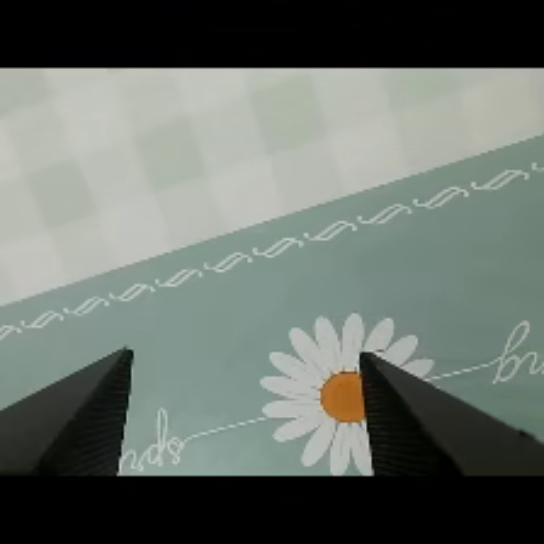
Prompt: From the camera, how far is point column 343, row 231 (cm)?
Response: 36.5cm, roughly.

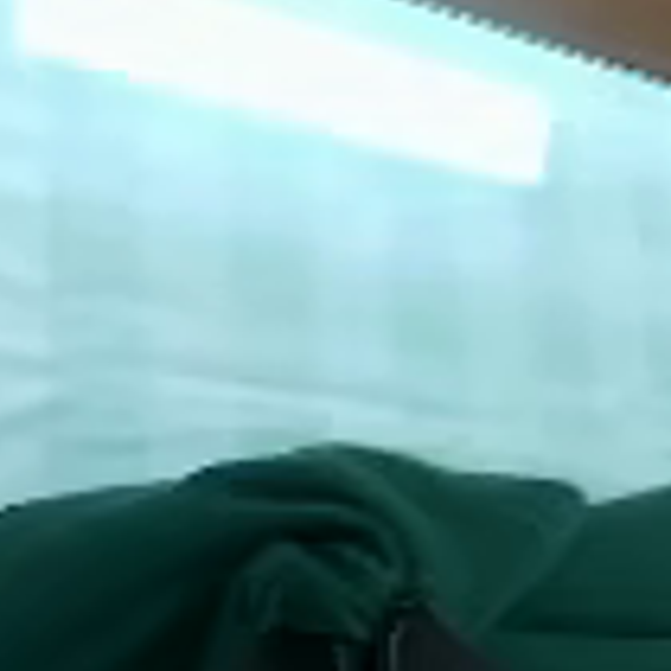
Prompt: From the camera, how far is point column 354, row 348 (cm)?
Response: 60.4cm, roughly.

